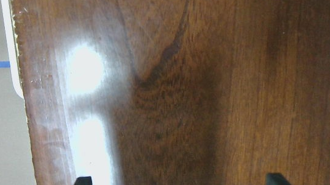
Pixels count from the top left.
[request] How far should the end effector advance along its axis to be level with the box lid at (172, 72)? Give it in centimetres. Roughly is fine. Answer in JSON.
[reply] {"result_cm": 7}
